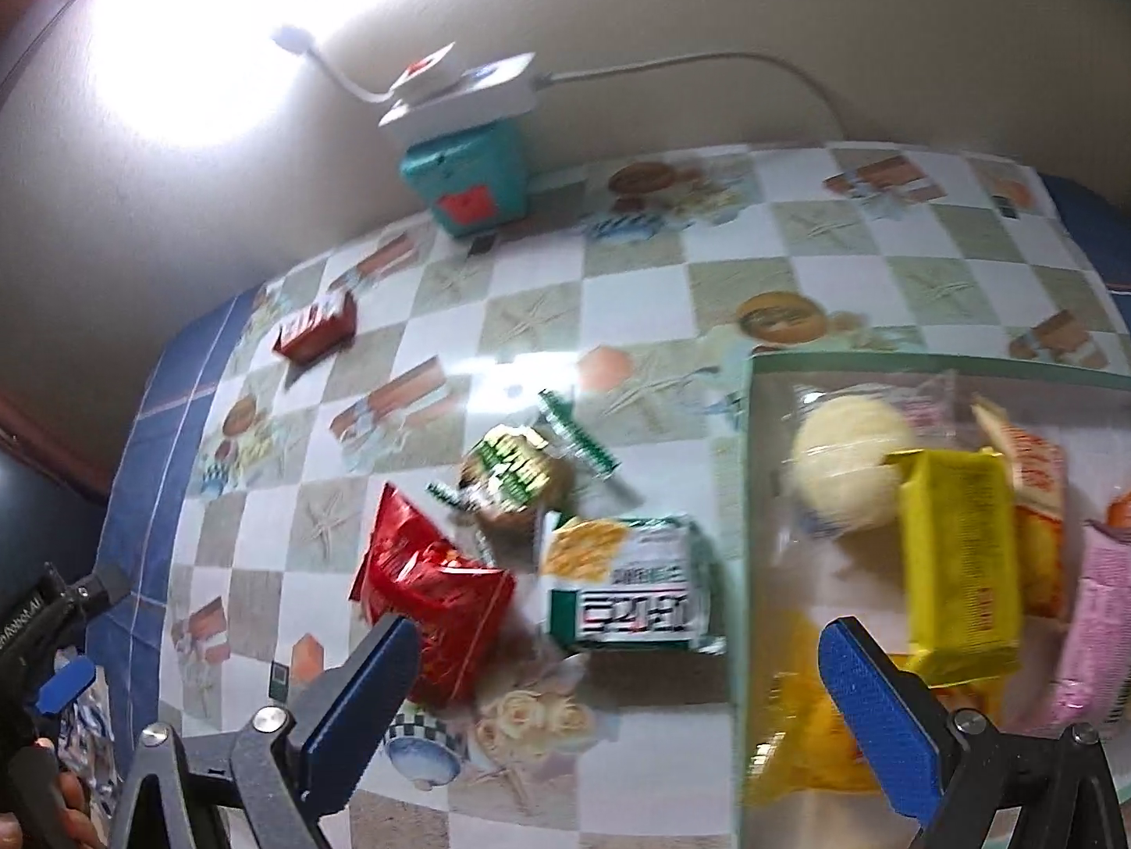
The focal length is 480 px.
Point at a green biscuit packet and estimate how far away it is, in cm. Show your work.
Pixel: (621, 583)
Endpoints: (541, 580), (711, 584)
Apparent span = √((711 - 541)² + (584 - 580)²) = 170 px
True span ≈ 6.7 cm
Depth = focal length · true span / apparent span = 480 · 6.7 / 170 = 18.9 cm
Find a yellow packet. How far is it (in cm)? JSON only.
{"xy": [964, 604], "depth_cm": 12.3}
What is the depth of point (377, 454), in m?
0.266
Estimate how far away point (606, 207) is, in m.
0.313
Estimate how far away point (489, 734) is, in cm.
19.1
